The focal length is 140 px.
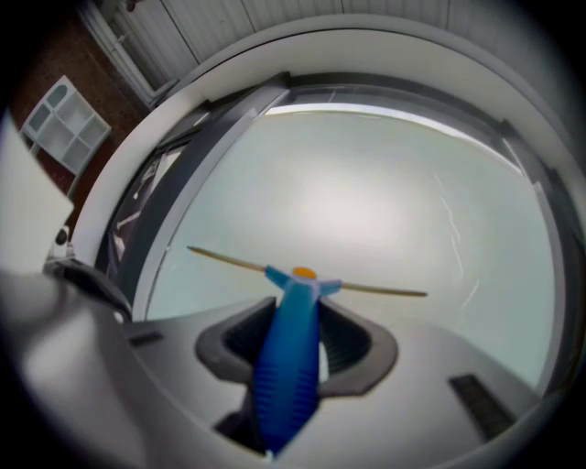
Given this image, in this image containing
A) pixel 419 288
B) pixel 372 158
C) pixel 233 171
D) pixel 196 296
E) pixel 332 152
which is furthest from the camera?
pixel 233 171

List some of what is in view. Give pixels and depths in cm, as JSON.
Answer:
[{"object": "blue handle", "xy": [288, 352], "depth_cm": 5.8}]

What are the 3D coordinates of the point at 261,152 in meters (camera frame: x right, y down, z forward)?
(-0.122, -0.272, 0.434)

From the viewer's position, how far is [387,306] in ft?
0.633

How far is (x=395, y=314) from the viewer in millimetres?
184

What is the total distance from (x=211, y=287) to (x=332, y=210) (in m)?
0.328

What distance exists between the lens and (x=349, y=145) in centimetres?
35.8

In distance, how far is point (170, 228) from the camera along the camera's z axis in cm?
37.5

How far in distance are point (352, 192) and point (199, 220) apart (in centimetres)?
43.8

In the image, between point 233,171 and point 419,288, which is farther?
point 233,171

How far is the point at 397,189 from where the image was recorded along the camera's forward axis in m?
0.271

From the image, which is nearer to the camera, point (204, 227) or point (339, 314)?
point (339, 314)

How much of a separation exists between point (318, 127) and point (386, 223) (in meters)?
0.411

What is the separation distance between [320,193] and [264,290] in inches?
9.54

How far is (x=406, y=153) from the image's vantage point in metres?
0.305

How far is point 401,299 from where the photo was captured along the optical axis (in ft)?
0.624

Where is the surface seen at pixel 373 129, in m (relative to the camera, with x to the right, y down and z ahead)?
(0.260, -0.344, 0.370)

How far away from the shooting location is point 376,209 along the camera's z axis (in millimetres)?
265
